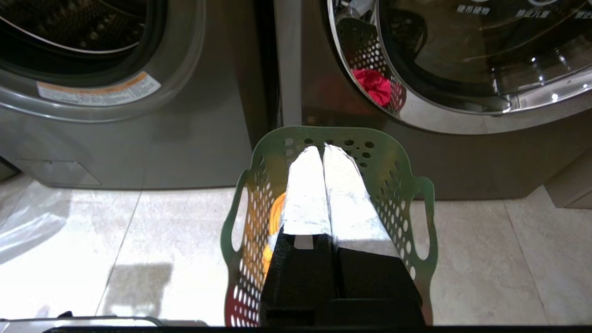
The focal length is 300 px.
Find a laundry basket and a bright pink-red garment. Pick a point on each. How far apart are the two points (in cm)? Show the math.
Laundry basket: pixel (393, 185), depth ~ 55.5 cm
Bright pink-red garment: pixel (375, 83), depth ~ 47.4 cm
Difference in the image plane ~ 17.7 cm
Depth difference = 55.5 - 47.4 = 8.1 cm
Distance = sqrt(difference in the image plane**2 + depth difference**2) = sqrt(17.7**2 + 8.1**2) = 19.5 cm
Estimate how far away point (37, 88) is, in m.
0.563
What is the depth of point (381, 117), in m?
0.547
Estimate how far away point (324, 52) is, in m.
0.450
